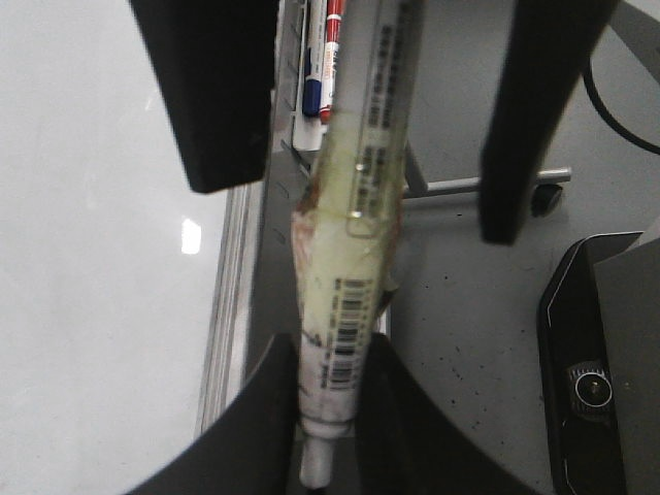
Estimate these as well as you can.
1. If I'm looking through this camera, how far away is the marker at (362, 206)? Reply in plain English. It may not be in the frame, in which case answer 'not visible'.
From the viewpoint of this photo, the marker at (362, 206) is 8.6cm away.
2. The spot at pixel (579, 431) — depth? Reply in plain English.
The spot at pixel (579, 431) sits 86.4cm from the camera.
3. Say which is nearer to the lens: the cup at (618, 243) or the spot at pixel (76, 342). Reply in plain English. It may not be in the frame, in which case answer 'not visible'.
not visible
